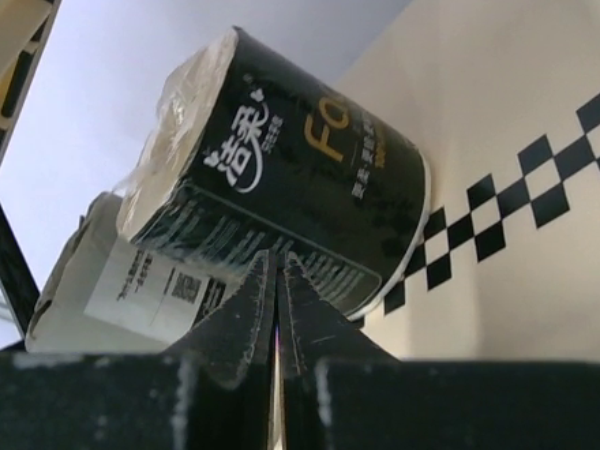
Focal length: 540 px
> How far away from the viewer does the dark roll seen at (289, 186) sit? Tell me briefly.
Somewhere near 19.5 cm.
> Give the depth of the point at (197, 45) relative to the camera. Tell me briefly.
51.3 cm, roughly.
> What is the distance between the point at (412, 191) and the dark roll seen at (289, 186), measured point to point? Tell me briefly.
Estimated: 5.8 cm.
